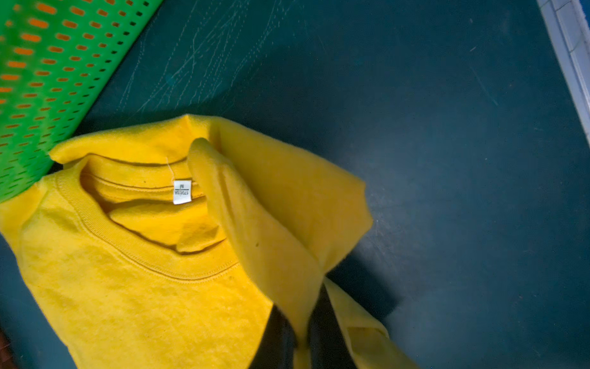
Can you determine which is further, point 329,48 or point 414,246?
point 414,246

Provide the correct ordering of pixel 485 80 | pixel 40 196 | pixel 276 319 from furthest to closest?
pixel 40 196 > pixel 485 80 > pixel 276 319

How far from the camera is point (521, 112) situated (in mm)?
141

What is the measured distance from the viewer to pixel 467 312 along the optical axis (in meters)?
0.173

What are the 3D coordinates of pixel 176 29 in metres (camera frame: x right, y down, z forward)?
(-0.085, -0.104, 0.150)

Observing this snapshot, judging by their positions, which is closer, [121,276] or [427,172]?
[427,172]

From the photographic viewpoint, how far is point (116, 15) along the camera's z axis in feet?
0.404

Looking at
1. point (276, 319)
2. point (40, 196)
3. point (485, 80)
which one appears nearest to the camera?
point (276, 319)

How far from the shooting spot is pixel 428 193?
0.515 ft

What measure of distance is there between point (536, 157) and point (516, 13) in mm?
86

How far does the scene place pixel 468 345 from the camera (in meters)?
0.179

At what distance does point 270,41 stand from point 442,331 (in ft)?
0.811

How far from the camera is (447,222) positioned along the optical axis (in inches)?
6.29

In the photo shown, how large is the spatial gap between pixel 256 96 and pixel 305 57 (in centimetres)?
4.2

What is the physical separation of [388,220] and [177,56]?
7.59 inches

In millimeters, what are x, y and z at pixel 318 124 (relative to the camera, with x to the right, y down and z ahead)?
(17, -40, 154)

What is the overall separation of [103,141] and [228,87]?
0.101 metres

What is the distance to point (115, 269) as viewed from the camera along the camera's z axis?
0.584ft

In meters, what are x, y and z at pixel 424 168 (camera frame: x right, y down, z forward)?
(0.092, -0.010, 0.154)

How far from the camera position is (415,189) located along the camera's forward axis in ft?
0.516

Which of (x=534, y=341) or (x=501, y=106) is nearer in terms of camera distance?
(x=501, y=106)

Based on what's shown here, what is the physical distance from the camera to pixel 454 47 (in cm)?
13.8

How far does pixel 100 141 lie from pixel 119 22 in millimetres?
78
